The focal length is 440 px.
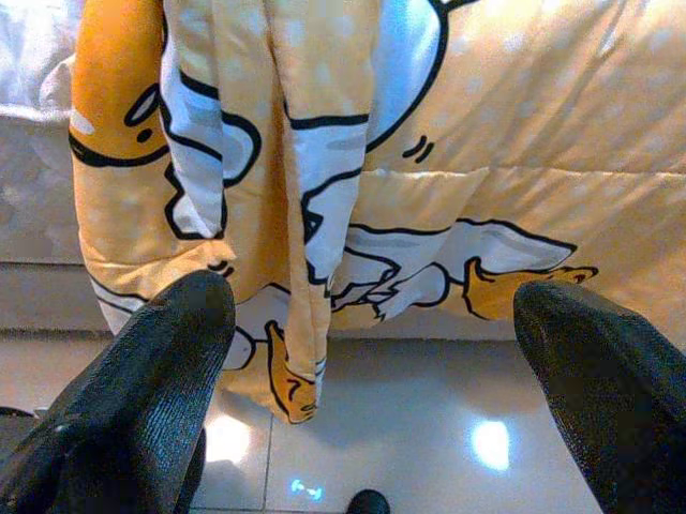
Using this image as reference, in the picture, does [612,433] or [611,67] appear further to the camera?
[611,67]

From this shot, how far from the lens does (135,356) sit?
0.217 feet

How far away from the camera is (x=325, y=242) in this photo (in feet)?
0.99

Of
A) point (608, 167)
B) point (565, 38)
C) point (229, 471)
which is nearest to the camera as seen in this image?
point (565, 38)

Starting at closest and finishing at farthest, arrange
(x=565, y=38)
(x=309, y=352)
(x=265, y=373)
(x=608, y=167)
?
(x=565, y=38) → (x=608, y=167) → (x=309, y=352) → (x=265, y=373)

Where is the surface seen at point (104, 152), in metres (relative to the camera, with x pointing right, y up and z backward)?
(-0.145, 0.062, -0.272)

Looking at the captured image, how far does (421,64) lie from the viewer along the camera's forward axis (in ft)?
0.89

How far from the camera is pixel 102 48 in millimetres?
239

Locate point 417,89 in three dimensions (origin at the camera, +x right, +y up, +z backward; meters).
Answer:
(0.053, 0.104, -0.278)

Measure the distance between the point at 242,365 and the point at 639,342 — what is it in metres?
0.48

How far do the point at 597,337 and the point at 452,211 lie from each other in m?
0.28

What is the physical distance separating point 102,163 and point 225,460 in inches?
21.24

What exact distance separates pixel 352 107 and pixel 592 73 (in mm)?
157

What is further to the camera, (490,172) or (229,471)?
(229,471)

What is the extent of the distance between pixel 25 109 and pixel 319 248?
0.23m

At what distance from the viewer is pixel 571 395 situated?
82 mm

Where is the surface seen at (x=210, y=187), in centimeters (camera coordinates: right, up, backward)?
(-7.8, 3.9, -27.0)

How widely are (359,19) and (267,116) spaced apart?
7.1 cm

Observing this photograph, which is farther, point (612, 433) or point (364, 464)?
point (364, 464)

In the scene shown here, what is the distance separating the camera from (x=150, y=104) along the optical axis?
26.2cm

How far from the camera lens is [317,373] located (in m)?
0.43

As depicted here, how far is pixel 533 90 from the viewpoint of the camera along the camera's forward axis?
0.904ft

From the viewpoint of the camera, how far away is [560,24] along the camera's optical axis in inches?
10.01
